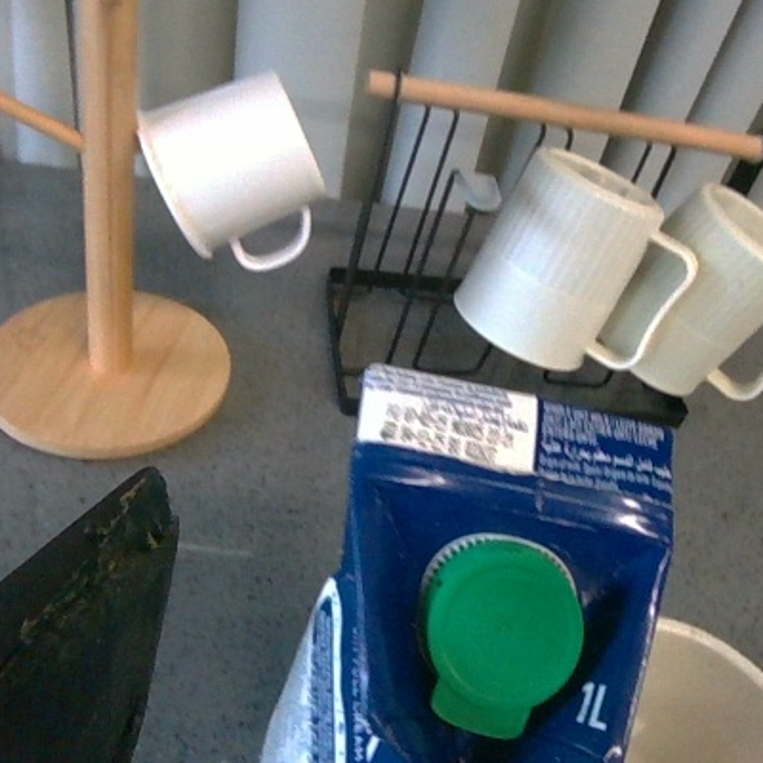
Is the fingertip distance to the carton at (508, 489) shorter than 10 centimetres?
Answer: Yes
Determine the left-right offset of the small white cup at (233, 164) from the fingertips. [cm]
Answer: Left by 8.6 centimetres
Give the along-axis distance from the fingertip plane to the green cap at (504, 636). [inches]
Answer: Around 0.6 inches
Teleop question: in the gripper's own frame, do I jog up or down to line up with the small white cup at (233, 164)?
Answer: Down
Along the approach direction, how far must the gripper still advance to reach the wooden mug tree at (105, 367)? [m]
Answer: Around 0.260 metres
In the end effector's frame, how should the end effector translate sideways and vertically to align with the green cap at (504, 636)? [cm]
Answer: Right by 0.9 centimetres, down by 5.2 centimetres
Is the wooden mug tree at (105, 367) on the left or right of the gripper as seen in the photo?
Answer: Left
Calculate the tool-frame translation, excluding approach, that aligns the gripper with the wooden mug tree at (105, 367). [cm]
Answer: Left by 16.9 centimetres, down by 15.4 centimetres
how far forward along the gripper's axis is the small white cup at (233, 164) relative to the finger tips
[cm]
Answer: Around 24.8 centimetres
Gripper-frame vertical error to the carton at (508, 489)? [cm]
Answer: Down by 3.6 centimetres
